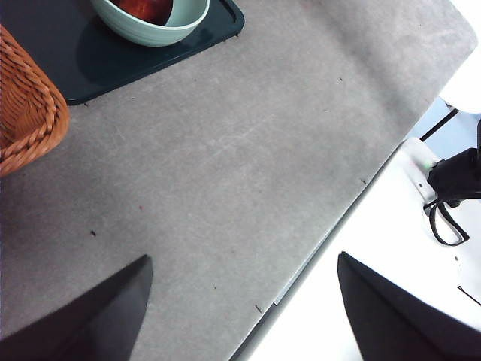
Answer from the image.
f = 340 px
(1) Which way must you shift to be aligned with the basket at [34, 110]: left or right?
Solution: left
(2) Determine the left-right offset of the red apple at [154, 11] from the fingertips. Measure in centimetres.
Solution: I'd say 9.2 cm left.
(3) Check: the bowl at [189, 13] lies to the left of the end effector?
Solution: Yep
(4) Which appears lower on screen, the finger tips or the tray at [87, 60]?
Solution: In the shot, the finger tips appear lower than the tray at [87, 60].
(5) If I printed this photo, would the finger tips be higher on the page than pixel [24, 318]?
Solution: Yep.
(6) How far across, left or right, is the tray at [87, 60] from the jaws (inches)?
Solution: My estimate is 6.1 in left.
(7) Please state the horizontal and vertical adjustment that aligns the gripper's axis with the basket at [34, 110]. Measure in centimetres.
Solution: It's 15.4 cm left and 3.2 cm up in the gripper's frame.
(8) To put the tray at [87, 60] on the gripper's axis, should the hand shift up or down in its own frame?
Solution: In the gripper frame, the vertical direction toward the tray at [87, 60] is up.
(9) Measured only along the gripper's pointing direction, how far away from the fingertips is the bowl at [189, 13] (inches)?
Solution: Roughly 12.0 in ahead of the tips.
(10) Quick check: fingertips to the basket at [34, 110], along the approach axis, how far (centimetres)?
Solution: Approx. 14.4 cm.
